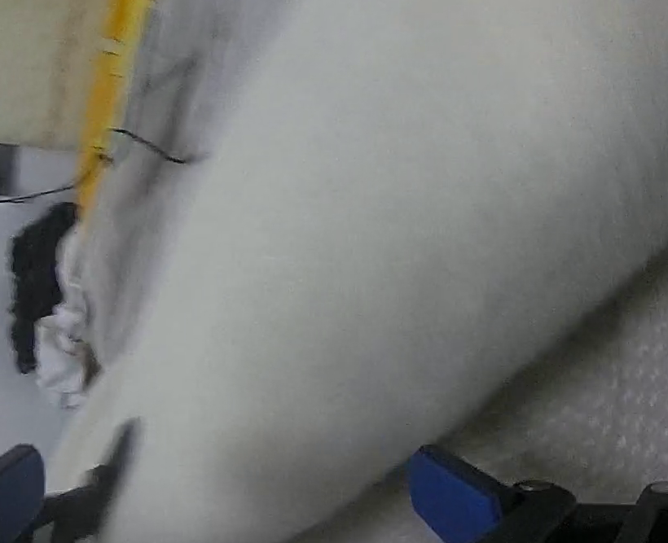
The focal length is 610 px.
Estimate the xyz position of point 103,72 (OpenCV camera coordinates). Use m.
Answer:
(-0.395, -0.359, 0.972)

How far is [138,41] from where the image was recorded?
680mm

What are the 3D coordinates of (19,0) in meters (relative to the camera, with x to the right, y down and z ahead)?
(-0.568, -0.528, 0.945)

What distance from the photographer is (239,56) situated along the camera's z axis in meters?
0.51

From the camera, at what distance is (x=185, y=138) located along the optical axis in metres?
0.64

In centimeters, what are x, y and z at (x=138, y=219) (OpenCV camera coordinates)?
(-24.7, -6.9, 74.1)

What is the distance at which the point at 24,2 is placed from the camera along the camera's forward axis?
951mm

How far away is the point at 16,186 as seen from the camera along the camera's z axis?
52.00 inches

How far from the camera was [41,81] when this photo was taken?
1067 millimetres

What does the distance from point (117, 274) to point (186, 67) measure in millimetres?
312

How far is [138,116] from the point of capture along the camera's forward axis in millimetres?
677

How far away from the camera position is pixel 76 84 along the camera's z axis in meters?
1.09

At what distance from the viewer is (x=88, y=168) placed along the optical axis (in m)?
1.01
